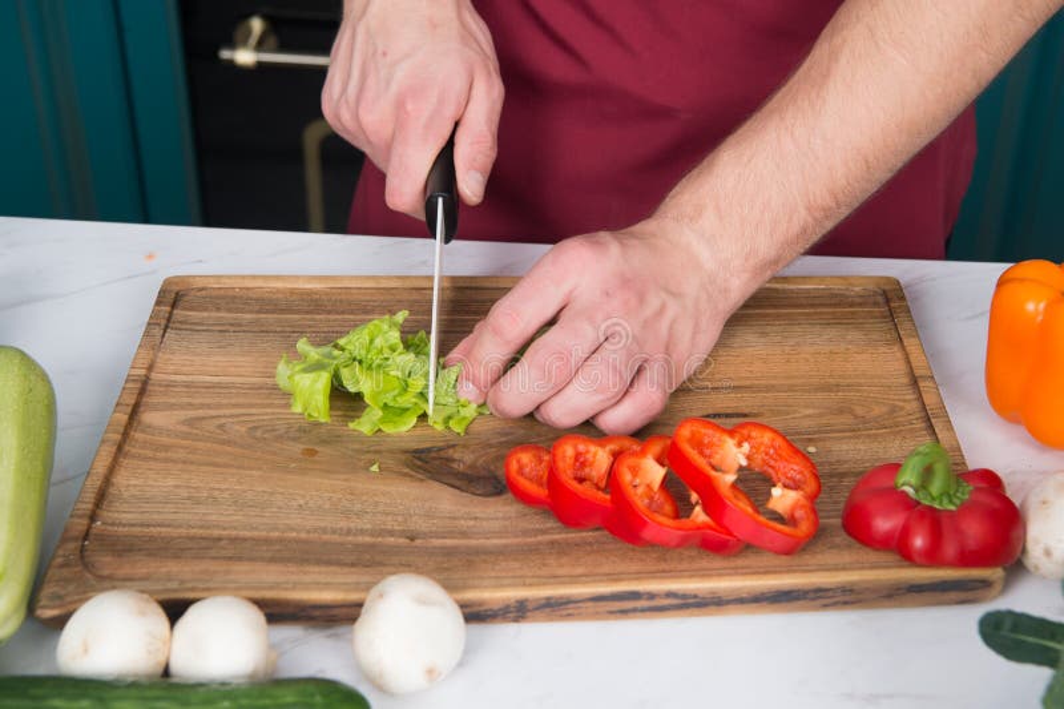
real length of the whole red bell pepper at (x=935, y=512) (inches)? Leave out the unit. 3.2
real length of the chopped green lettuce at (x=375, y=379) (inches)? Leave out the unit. 4.1
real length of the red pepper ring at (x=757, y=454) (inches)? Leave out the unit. 3.1
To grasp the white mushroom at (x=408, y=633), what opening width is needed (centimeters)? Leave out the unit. 4.5
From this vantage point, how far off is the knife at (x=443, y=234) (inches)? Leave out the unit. 34.3
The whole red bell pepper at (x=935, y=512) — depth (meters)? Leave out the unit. 0.783
